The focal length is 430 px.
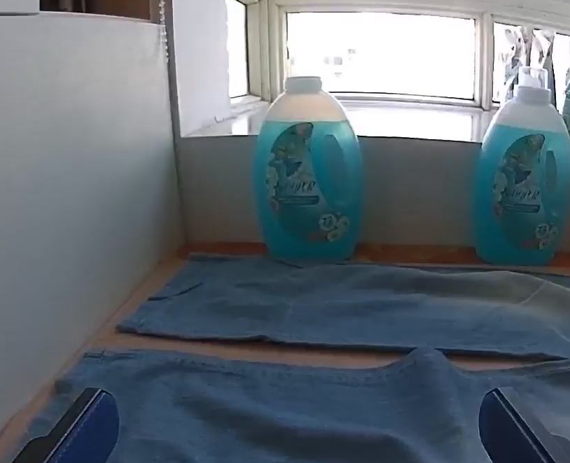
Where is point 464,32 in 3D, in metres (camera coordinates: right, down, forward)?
(0.526, -0.605, 1.116)

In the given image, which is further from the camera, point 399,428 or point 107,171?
point 107,171

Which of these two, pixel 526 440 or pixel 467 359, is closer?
pixel 526 440

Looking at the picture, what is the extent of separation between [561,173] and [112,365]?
59.1 centimetres

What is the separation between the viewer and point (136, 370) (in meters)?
0.376

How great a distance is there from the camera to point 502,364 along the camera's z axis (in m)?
0.353

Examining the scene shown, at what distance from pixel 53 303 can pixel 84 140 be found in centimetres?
18.1

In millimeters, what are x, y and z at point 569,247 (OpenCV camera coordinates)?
(445, 17, 573)

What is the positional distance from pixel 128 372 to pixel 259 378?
0.126m

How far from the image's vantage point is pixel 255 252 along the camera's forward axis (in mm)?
660

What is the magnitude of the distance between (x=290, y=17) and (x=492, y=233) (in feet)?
3.251

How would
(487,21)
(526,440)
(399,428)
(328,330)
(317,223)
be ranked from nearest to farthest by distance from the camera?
(526,440) → (399,428) → (328,330) → (317,223) → (487,21)

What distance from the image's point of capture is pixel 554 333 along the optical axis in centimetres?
38.1

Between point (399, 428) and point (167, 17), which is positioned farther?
point (167, 17)

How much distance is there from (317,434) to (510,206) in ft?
1.350

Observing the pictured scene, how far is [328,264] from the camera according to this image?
23.24 inches

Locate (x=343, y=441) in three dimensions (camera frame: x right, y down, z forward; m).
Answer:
(0.041, 0.147, 0.277)

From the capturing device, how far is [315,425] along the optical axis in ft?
0.968

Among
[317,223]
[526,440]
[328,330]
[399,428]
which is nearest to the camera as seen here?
[526,440]

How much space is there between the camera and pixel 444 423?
27.2cm

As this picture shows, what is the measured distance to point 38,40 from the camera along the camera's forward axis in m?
0.336

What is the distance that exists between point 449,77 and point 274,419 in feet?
3.851

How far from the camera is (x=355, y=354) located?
1.276ft
